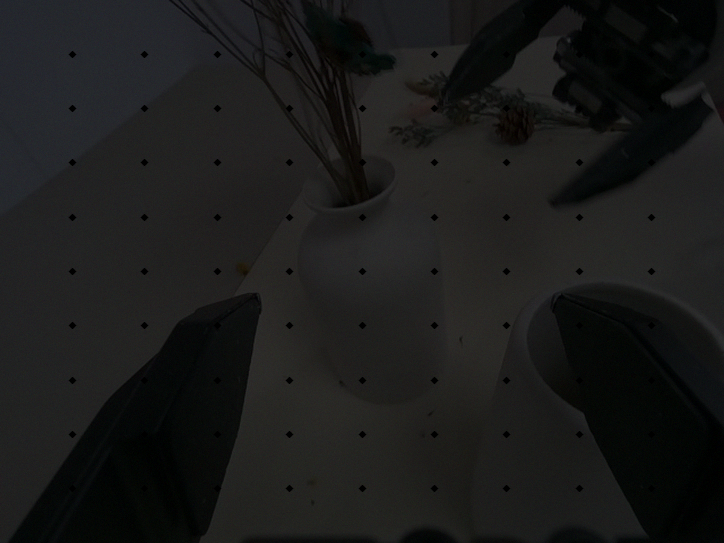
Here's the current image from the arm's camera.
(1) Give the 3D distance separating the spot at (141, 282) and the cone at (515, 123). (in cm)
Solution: approx. 40 cm
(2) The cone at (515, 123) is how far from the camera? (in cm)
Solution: approx. 45 cm
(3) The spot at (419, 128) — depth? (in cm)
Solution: approx. 52 cm
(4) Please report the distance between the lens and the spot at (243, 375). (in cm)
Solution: approx. 9 cm
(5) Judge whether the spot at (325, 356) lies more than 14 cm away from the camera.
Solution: yep
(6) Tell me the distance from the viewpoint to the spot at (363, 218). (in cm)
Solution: approx. 21 cm
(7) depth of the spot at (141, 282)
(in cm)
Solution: approx. 42 cm
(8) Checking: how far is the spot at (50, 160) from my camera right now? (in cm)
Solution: approx. 60 cm
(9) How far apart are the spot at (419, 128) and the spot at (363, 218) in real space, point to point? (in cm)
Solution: approx. 35 cm
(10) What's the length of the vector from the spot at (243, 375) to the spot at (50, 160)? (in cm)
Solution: approx. 68 cm
